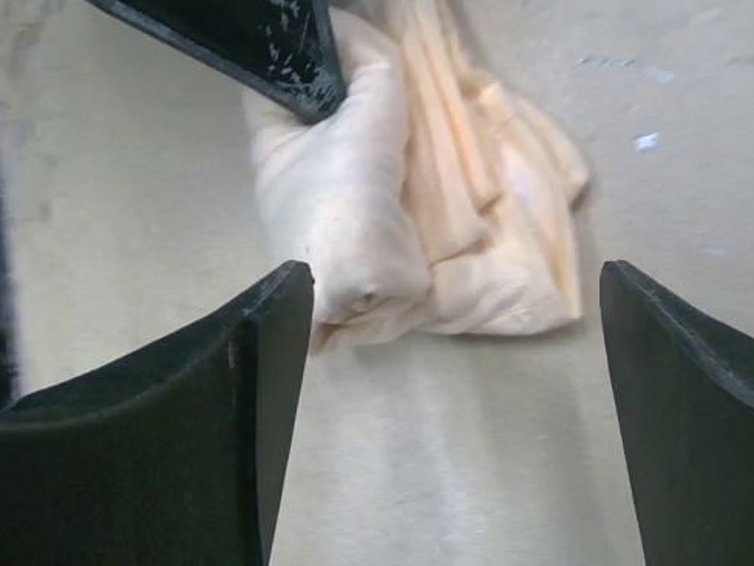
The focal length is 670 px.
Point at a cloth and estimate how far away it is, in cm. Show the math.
Location: (416, 194)
Edges: (256, 180), (567, 140)
Span in the image = √((567 − 256)² + (180 − 140)²) = 314 px
True span ≈ 9.3 cm
Depth = focal length × true span ÷ span in the image = 670 × 9.3 ÷ 314 = 19.8 cm
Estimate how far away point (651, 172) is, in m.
0.20
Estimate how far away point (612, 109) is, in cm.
20.8
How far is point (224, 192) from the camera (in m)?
0.23
